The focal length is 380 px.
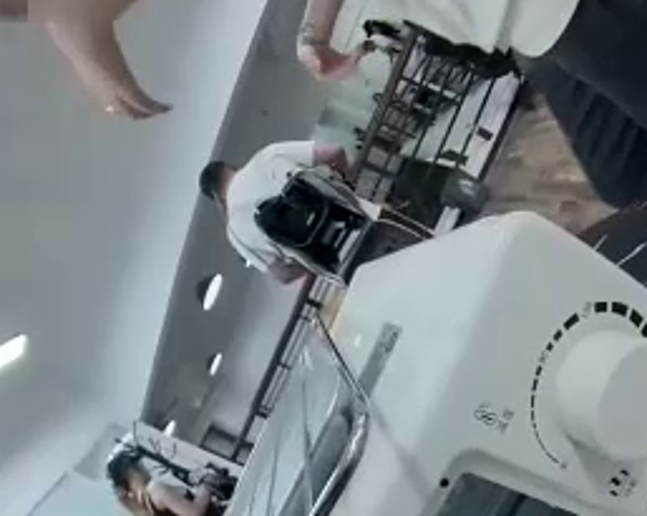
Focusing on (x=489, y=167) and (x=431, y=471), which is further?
(x=489, y=167)

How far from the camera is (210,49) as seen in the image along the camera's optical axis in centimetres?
300.6

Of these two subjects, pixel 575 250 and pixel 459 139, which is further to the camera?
pixel 459 139

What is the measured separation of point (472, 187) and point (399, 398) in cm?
302.6

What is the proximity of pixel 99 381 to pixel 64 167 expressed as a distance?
2.220 meters

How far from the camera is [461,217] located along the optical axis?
3063 millimetres

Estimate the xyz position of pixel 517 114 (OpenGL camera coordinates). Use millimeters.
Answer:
(1487, 1138, -2906)

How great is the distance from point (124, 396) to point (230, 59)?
11.148 feet

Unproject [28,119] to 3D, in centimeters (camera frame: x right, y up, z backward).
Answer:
(-232.9, 129.2, -261.8)

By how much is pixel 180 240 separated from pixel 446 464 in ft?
11.099

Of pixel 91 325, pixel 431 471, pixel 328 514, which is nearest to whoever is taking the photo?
pixel 431 471

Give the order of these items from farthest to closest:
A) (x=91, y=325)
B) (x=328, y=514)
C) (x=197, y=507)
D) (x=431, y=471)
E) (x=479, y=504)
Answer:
(x=91, y=325) → (x=197, y=507) → (x=479, y=504) → (x=328, y=514) → (x=431, y=471)

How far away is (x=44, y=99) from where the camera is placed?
267.4cm

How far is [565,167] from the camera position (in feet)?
6.428

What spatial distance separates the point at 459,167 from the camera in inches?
129.22

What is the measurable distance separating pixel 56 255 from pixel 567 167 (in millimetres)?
4049

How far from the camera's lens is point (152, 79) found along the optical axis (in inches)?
118.55

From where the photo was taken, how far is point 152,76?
3009mm

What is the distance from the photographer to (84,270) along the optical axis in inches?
127.20

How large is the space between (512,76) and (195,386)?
14.566 feet

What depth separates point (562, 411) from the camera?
0.098 meters

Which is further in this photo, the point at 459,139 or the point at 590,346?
the point at 459,139

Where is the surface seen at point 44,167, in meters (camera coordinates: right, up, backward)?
(-2.380, 0.930, -2.866)
